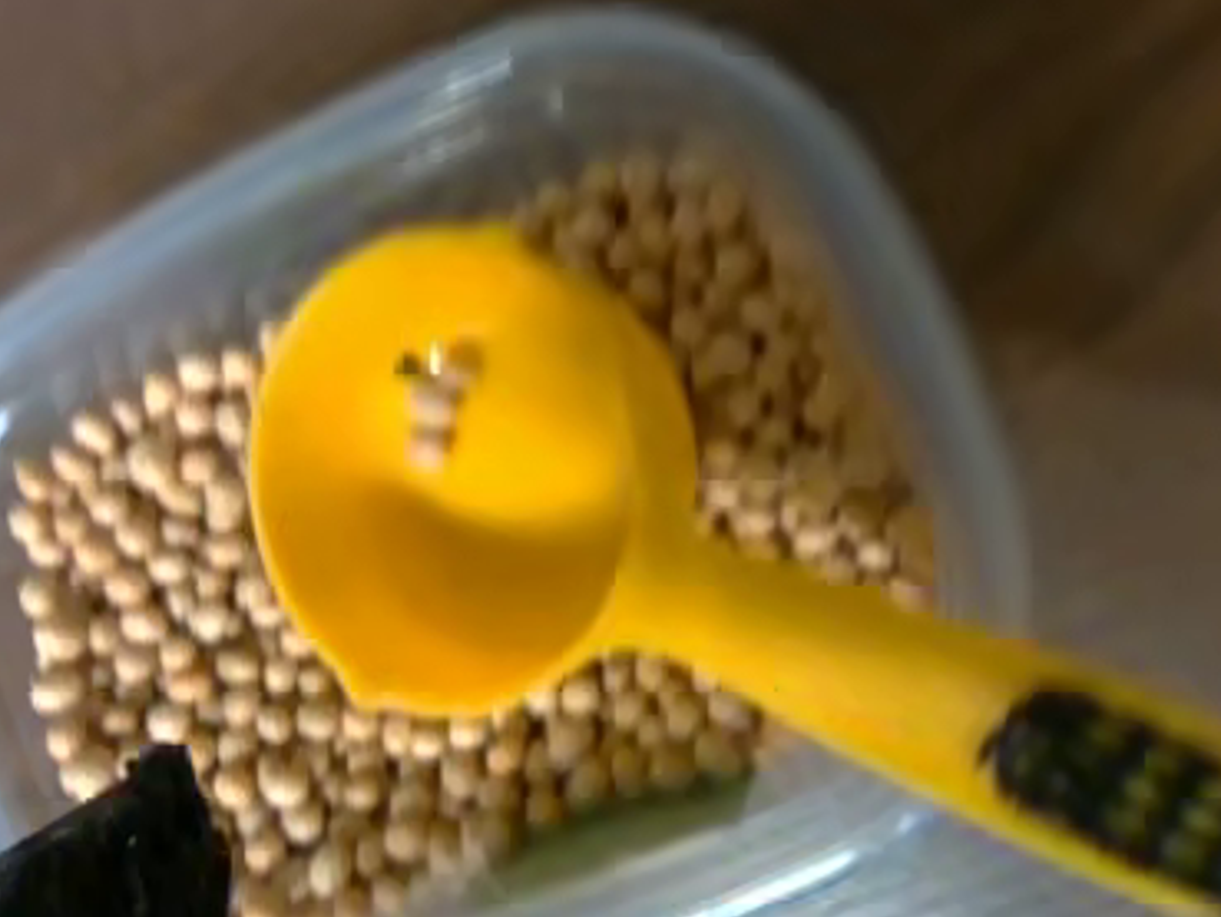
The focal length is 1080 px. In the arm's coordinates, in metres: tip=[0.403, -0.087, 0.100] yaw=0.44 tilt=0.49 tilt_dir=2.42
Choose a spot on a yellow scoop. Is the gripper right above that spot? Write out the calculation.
Yellow scoop: at (497, 557)
Going straight down, the gripper lands at: (779, 719)
Gap right in the image ≈ -0.049 m
Gap up in the image ≈ 0.016 m
Image right, in the arm's axes = (cos(yaw), sin(yaw)) = (cos(0.44), sin(0.44)) = (0.905, 0.426)
Image up, in the arm's axes = (-sin(yaw), cos(yaw)) = (-0.426, 0.905)
Move = gap right × image right + gap up × image up = -0.049 × (0.905, 0.426) + 0.016 × (-0.426, 0.905) = (-0.051, -0.006) m
Target = tip + move = (0.403, -0.087) + (-0.051, -0.006) = (0.352, -0.093) m
Distance to move = √((-0.051)² + (-0.006)²) = 0.051 m
Lined up (within 0.02 m)? 0.051 ≥ 0.02, so no
